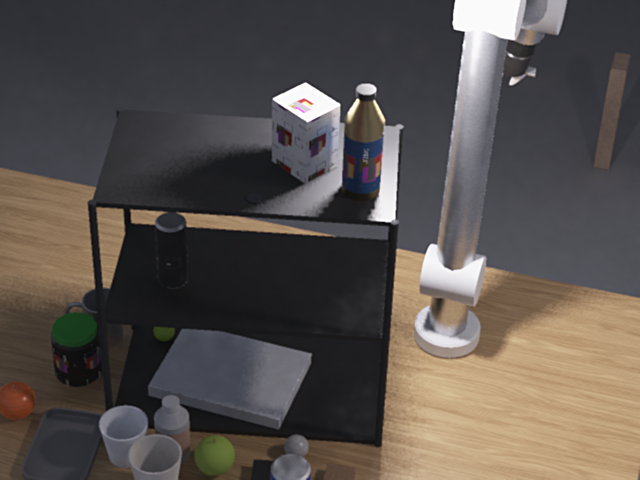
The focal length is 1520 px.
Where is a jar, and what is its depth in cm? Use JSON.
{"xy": [76, 349], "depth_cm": 274.9}
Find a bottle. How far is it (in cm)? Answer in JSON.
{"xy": [174, 424], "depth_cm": 261.5}
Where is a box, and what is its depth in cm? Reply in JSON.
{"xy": [231, 375], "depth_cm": 279.7}
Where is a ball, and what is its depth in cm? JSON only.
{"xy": [296, 445], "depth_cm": 266.3}
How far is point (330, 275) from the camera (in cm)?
267.8
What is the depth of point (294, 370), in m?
2.812
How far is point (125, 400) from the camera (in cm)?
277.7
